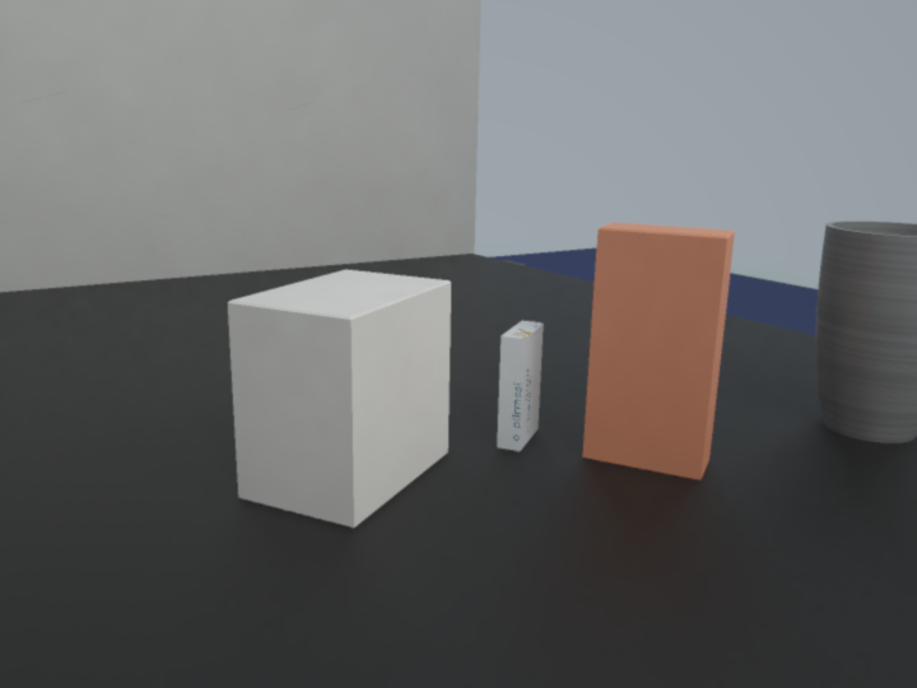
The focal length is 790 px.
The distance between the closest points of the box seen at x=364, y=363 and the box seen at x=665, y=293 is 6 centimetres.
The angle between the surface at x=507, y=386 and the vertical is 0°.
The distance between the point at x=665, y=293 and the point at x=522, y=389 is 8 centimetres.
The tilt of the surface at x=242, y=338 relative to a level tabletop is 90°.
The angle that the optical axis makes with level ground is 15°.
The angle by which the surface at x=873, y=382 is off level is 81°.
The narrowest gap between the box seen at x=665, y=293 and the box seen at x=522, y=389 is 3 centimetres.
